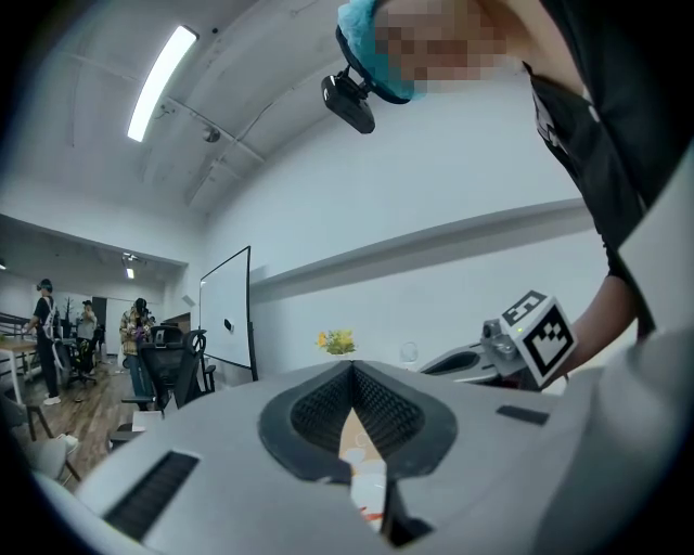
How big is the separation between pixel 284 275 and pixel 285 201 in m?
0.646

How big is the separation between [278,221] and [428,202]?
112.8 centimetres

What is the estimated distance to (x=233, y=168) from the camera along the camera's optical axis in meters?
1.633

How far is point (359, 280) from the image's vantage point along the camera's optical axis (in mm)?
1031

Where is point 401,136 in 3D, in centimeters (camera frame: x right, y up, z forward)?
(36.9, 99.2, 88.6)

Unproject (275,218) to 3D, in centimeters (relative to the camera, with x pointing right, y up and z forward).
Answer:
(-61.8, 52.2, 128.6)

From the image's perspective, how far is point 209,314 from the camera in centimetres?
136.0

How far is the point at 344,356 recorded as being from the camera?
0.737m

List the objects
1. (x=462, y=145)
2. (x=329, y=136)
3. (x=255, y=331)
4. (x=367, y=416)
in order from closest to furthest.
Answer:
(x=367, y=416) → (x=462, y=145) → (x=329, y=136) → (x=255, y=331)

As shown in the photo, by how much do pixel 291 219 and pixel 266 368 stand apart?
1.341m

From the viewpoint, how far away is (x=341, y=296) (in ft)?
3.528

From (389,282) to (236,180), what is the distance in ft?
8.213

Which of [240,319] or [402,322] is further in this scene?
[240,319]

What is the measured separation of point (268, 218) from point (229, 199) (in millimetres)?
1264

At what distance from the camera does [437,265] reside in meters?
0.837

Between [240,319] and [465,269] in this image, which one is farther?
[240,319]

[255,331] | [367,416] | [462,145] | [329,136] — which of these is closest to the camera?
[367,416]

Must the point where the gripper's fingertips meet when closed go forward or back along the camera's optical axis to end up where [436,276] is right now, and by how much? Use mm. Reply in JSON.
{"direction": "forward", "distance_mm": 721}

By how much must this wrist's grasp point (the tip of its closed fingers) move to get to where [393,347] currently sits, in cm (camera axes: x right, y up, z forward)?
(24.9, -33.9, 77.3)

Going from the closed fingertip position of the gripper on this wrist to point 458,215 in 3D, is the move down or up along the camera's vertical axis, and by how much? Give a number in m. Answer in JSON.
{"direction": "up", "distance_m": 0.371}

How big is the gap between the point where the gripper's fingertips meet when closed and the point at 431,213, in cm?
85.9

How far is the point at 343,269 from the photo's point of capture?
1.095m

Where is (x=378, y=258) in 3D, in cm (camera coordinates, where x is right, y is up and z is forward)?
(19.0, 12.8, 99.4)

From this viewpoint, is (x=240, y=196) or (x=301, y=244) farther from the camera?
(x=240, y=196)

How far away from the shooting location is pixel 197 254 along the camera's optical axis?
208.6cm

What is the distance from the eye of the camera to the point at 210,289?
1407 millimetres

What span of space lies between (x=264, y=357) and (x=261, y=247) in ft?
3.309
